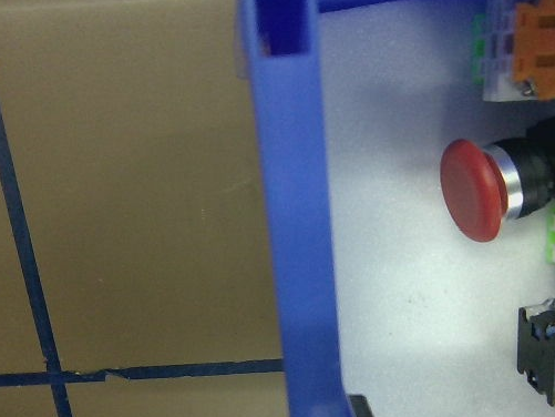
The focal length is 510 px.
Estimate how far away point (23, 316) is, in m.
0.34
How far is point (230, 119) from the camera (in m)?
0.30
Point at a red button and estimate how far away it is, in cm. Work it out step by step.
Pixel: (471, 178)
Edges: (461, 140), (486, 241)
Size in pixels = √((486 − 461)² + (241 − 140)²) = 104 px
Actual size ≈ 3.6 cm
Distance from the camera = focal length × actual size / size in pixels = 510 × 3.6 / 104 = 17.7 cm
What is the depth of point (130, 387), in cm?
35.9
